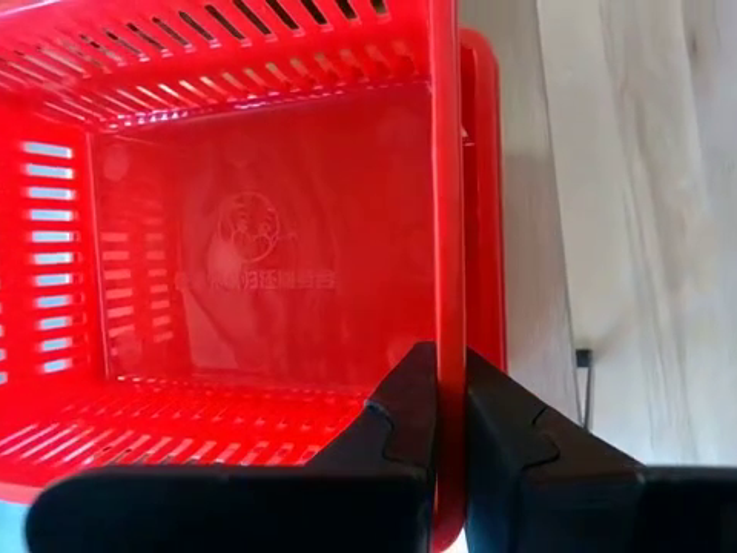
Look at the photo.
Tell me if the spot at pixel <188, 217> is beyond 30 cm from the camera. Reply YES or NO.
NO

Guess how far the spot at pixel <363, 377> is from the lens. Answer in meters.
0.188 m

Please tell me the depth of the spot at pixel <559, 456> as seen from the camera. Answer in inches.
2.3 in

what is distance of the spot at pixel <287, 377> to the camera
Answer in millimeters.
201 mm

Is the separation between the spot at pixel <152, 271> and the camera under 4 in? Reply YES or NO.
NO

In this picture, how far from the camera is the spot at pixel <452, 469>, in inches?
3.3 in

